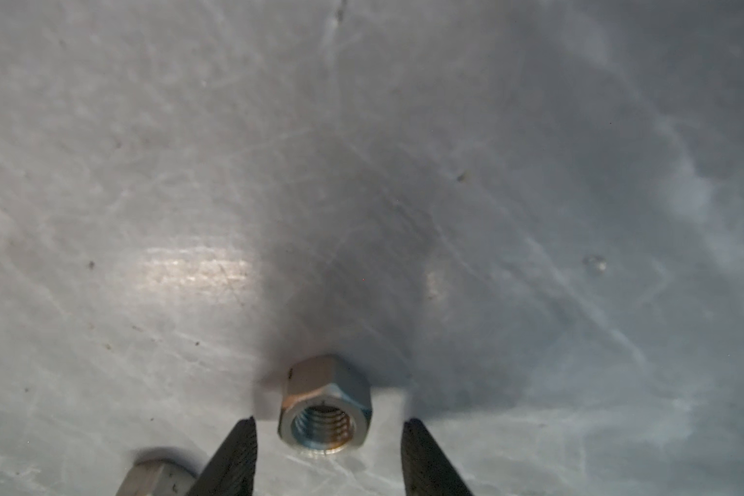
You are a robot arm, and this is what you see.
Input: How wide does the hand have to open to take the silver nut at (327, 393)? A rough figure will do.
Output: about 2 cm
